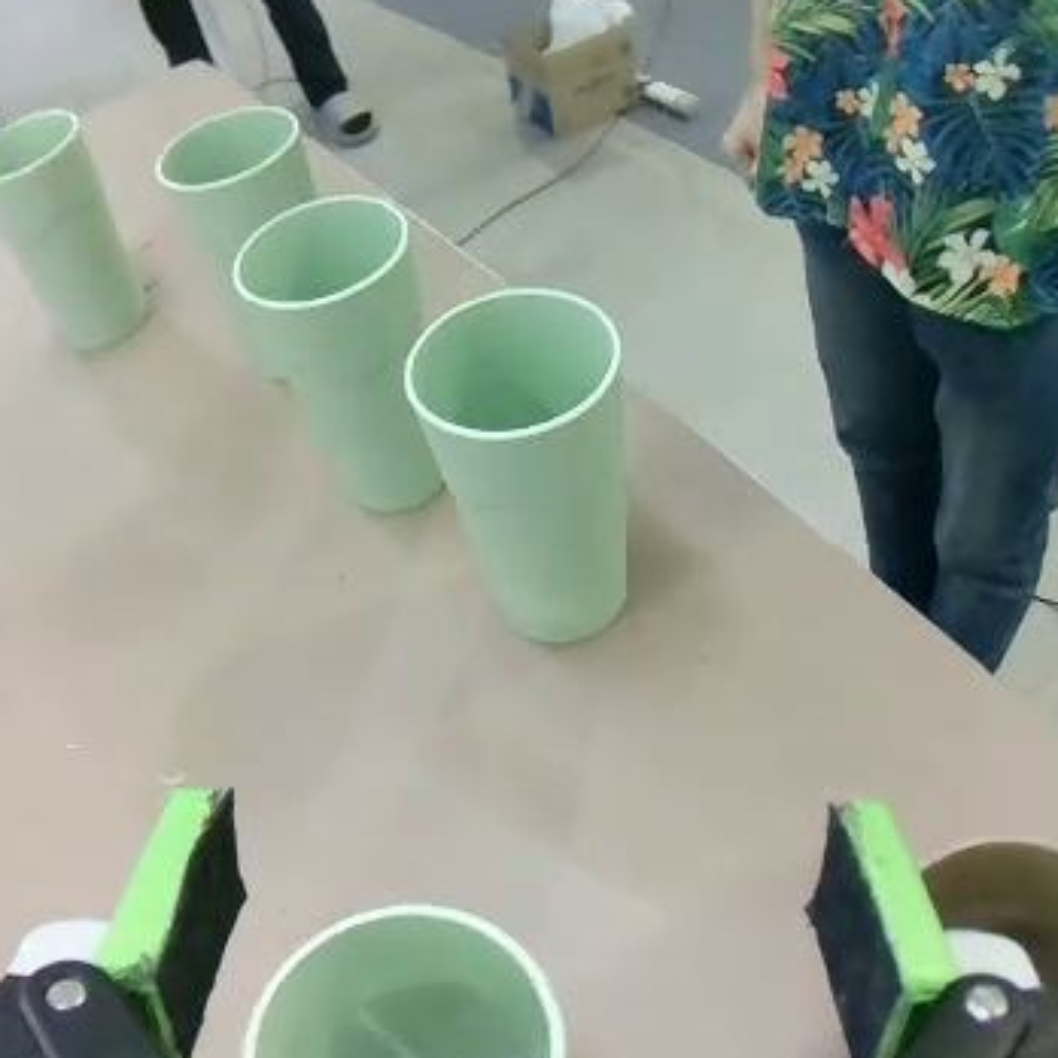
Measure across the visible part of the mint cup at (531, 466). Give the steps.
Physical size ~ 7.3 cm
Edge pixels: (444, 472), (623, 461)
Apparent size = sqrt((623 - 444)**2 + (472 - 461)**2) = 179 px
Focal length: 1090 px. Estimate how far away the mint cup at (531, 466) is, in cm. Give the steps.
Depth = focal length * physical size / apparent size = 1090 * 7.3 / 179 = 44.5 cm
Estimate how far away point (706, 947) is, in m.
0.410
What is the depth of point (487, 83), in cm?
279.9
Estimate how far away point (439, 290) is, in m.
0.731
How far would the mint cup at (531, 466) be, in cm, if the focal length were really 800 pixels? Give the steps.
Depth = focal length * physical size / apparent size = 800 * 7.3 / 179 = 32.6 cm
